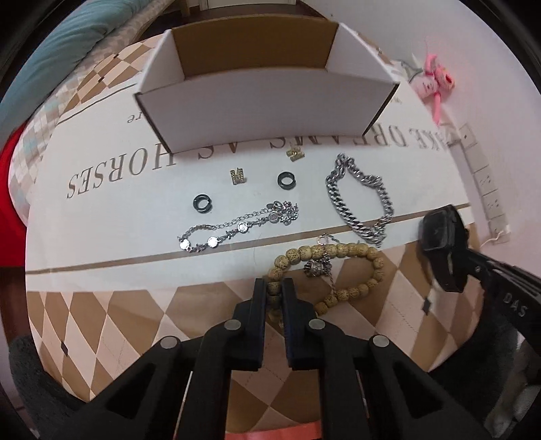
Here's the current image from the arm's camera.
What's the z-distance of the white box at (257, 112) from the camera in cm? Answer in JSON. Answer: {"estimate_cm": 13.1}
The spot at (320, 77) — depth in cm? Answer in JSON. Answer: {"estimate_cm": 10.3}
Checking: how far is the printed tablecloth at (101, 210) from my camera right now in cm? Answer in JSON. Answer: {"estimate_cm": 13.5}
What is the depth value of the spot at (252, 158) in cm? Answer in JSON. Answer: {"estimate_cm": 15.4}
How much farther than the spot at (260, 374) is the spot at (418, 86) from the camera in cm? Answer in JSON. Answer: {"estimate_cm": 36.1}
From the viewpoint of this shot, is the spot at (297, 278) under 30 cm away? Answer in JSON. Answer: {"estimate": true}
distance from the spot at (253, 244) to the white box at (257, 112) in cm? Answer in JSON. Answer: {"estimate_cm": 9.4}
